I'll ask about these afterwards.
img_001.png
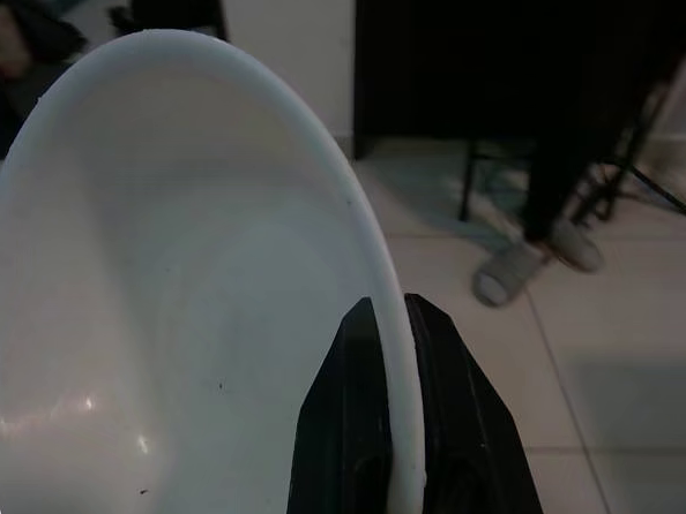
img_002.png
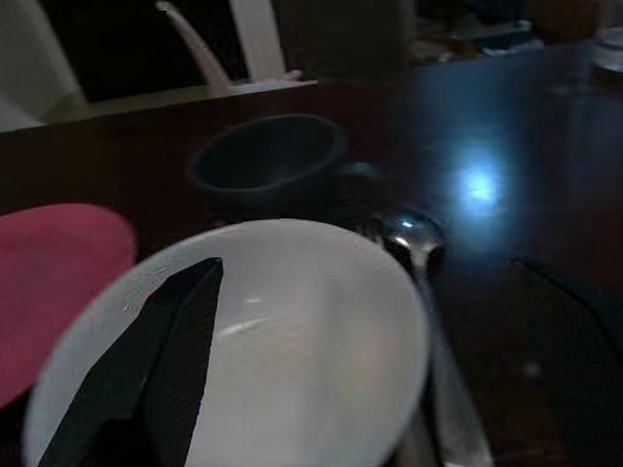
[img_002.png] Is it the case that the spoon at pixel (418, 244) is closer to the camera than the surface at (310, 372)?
No
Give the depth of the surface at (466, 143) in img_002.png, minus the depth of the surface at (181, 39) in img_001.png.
28.3 cm
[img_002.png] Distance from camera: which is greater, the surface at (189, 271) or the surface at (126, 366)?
The surface at (189, 271)
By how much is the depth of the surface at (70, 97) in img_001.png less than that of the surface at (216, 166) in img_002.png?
18.5 cm
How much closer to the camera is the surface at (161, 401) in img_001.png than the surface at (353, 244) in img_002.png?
6.0 cm
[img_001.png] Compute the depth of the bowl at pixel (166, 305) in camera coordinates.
Around 13.5 cm
